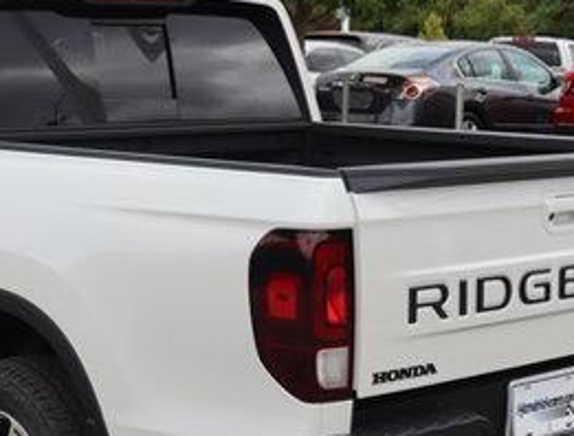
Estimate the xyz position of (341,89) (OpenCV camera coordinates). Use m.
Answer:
(0.65, -1.55, 16.34)

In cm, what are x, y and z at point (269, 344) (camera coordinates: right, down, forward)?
(-4, 29, 304)

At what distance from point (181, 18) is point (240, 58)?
12.4 inches

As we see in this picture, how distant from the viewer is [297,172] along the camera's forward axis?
3044 mm

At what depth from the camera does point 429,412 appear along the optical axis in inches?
129

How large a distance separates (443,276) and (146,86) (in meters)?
1.75

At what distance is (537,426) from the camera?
11.7 feet

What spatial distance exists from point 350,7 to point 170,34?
17.0 metres

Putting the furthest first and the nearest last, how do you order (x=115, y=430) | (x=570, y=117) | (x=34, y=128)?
(x=570, y=117)
(x=34, y=128)
(x=115, y=430)

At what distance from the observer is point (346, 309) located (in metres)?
3.04

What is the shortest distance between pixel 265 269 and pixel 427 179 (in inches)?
17.9

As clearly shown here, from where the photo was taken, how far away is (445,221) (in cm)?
322

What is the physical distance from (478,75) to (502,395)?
44.8ft

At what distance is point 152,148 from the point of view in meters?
4.62

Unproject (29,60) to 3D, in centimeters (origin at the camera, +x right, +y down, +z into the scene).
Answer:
(-85, -52, 434)

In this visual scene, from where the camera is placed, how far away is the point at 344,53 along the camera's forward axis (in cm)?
2028

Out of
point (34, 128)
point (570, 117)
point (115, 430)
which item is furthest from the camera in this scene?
point (570, 117)

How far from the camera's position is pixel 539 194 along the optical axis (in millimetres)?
3489

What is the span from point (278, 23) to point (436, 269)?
83.1 inches

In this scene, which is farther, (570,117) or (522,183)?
(570,117)

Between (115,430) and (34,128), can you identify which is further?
(34,128)

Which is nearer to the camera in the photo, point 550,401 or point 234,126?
point 550,401

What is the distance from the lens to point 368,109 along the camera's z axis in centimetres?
1658
